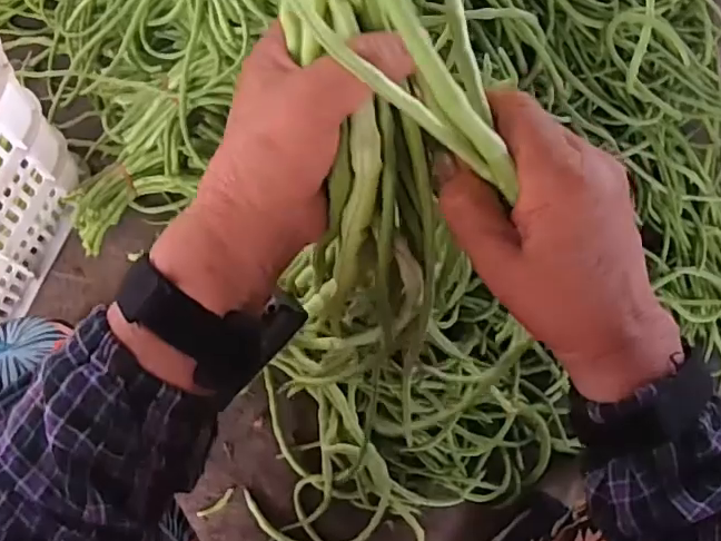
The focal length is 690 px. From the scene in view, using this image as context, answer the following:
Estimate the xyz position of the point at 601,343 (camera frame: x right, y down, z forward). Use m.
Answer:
(0.103, 0.031, 0.277)

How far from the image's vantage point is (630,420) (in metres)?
0.271

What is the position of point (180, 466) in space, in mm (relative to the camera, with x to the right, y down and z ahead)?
(-78, 86, 284)

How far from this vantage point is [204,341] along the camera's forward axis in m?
0.280

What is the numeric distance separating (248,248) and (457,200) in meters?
0.089

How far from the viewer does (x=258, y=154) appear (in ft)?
0.857

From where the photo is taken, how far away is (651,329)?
11.02 inches

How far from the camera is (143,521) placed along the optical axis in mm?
275

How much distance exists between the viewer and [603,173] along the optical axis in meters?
0.263

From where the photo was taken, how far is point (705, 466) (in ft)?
0.882

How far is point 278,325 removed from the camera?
1.103ft

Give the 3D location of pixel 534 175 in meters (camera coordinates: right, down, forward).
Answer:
(0.068, -0.037, 0.261)

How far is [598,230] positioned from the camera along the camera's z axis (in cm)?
25.9
